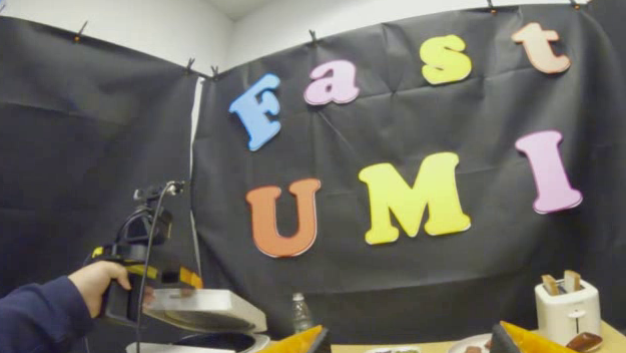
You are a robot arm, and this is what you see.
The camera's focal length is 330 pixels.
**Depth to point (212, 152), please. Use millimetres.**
Looking through the camera, point (212, 152) is about 1347 mm away.

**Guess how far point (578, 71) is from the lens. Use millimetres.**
In this image, the depth of point (578, 71) is roughly 846 mm.

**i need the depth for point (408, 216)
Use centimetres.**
The camera sees point (408, 216) at a depth of 102.6 cm.

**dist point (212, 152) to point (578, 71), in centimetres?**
Going straight from point (212, 152) to point (578, 71) covers 152.8 cm.

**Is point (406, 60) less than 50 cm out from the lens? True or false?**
false

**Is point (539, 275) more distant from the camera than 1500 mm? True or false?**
false

